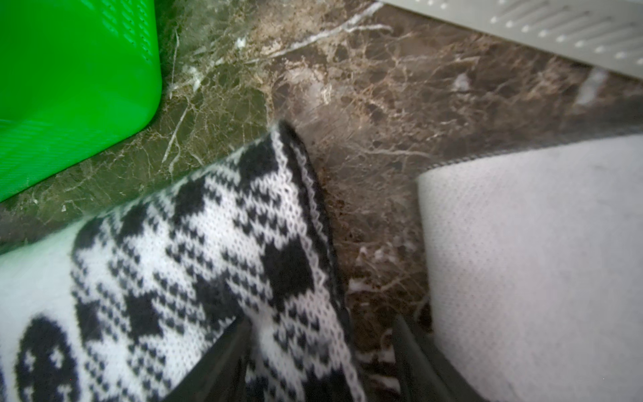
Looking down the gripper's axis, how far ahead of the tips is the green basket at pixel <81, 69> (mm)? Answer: About 76 millimetres along the axis.
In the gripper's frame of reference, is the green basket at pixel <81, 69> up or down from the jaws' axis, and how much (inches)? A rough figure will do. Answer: Shift 4 inches up.
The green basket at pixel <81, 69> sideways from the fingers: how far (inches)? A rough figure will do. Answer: Just about 5 inches left.
